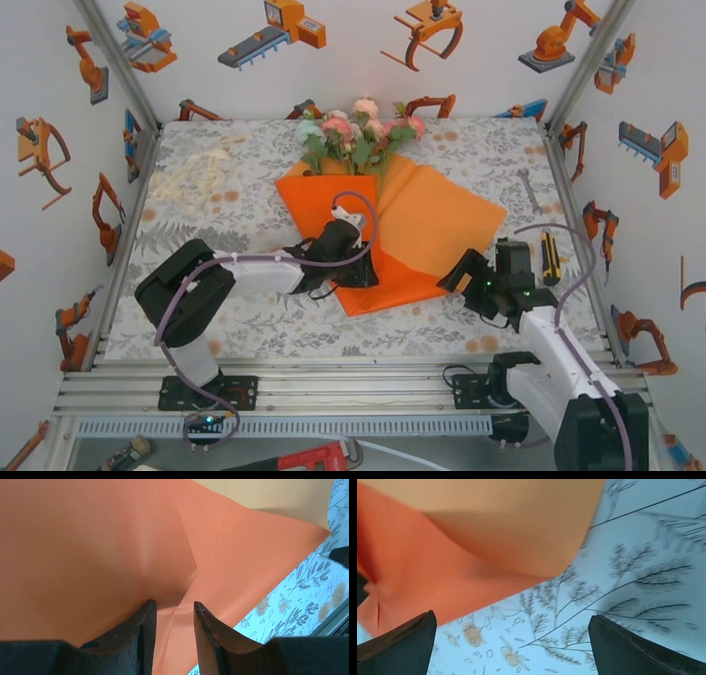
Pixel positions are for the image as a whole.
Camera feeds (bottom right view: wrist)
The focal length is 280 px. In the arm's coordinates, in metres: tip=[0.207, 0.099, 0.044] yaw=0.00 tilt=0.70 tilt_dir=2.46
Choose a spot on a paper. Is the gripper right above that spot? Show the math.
Paper: at (464, 485)
Going straight down, the gripper lands at: (540, 595)
Gap right in the image ~ -0.054 m
Gap up in the image ~ 0.062 m
Image right, in the arm's axes = (cos(yaw), sin(yaw)) = (cos(0.00), sin(0.00)) = (1.000, 0.000)
Image up, in the arm's axes = (-sin(yaw), cos(yaw)) = (0.000, 1.000)
Move = gap right * image right + gap up * image up = -0.054 * (1.000, 0.000) + 0.062 * (0.000, 1.000) = (-0.054, 0.062) m
Goal = tip + move = (0.207, 0.099) + (-0.054, 0.062) = (0.153, 0.161) m
Length of the move = sqrt((-0.054)**2 + 0.062**2) = 0.082 m
Lined up (within 0.02 m)? 0.082 >= 0.02, so no
